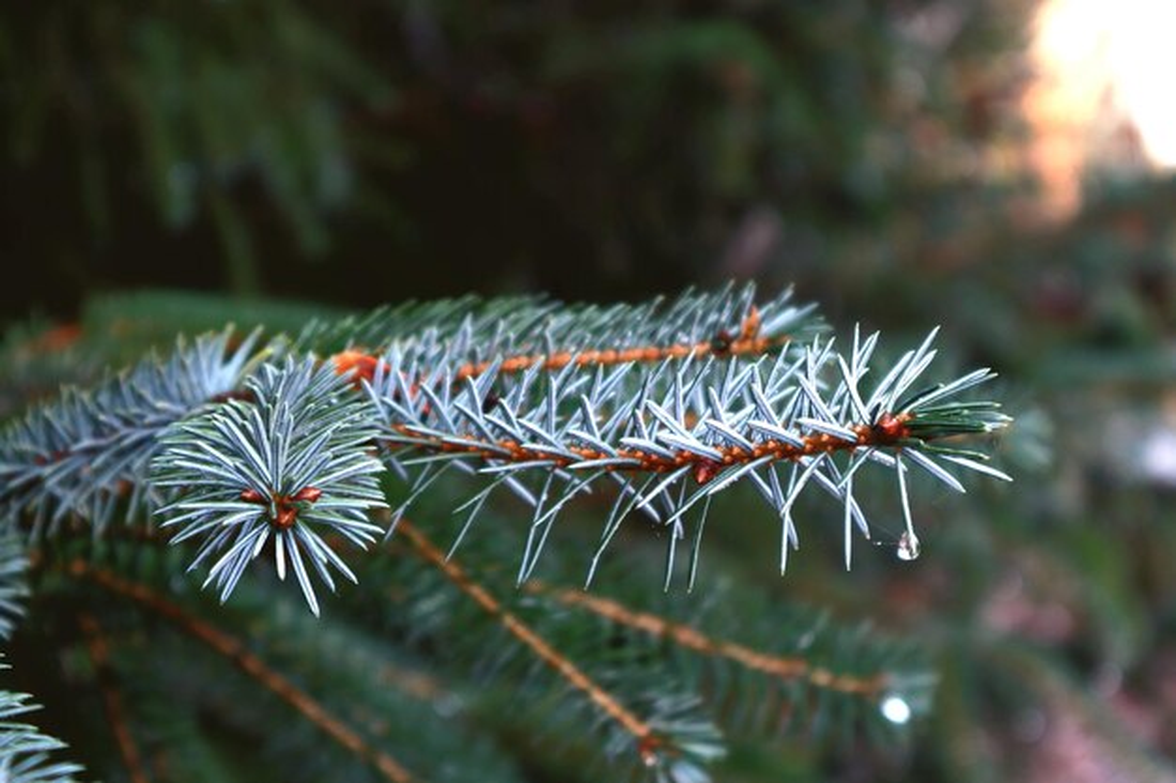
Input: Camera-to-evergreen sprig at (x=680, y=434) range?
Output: It's 28.2 cm away.
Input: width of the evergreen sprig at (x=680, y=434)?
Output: Approximately 3.9 cm.
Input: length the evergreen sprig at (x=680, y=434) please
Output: Looks like 11.0 cm.
